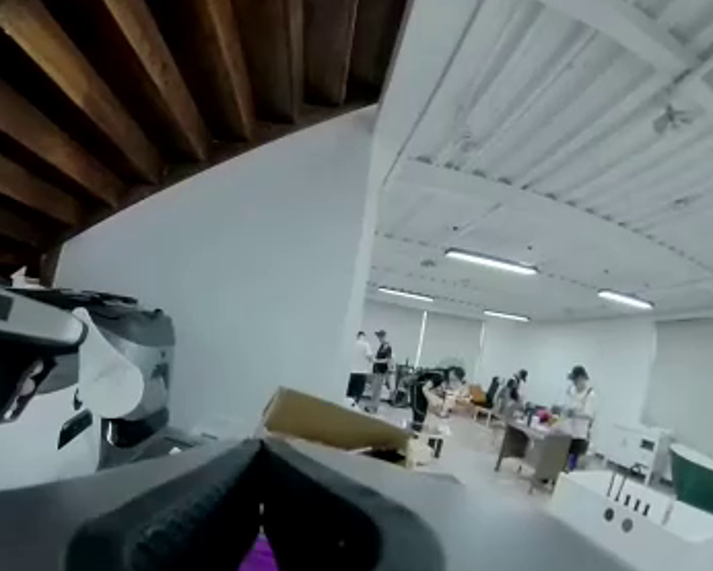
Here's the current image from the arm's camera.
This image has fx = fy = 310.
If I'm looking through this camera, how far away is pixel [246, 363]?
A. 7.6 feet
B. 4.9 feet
B.

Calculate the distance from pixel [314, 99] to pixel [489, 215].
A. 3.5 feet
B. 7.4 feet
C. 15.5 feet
B.

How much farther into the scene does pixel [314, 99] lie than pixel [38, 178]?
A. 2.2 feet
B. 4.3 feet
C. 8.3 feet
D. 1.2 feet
A.

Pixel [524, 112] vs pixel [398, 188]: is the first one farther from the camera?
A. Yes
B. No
B.

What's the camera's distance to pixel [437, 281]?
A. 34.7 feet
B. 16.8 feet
B.

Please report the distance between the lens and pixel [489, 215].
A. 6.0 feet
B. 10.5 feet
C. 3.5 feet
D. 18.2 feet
B.

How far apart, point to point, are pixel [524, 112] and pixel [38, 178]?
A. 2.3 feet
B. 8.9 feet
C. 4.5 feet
B.

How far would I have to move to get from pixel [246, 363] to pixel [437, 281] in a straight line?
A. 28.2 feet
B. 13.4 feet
B.

